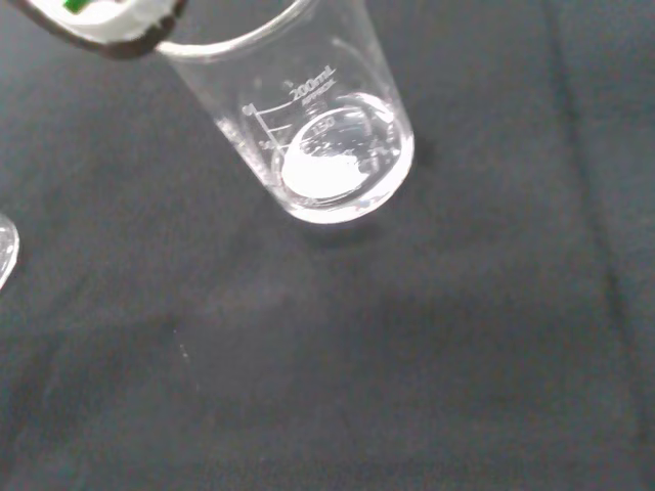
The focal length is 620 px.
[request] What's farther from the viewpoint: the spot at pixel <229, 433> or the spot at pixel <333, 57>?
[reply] spot at pixel <229, 433>
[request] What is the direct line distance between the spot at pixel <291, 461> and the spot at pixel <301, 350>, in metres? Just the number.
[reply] 0.039
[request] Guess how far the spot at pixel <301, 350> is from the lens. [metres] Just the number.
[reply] 0.228
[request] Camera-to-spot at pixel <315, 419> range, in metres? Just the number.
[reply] 0.212
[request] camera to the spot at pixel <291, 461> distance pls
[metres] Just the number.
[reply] 0.208
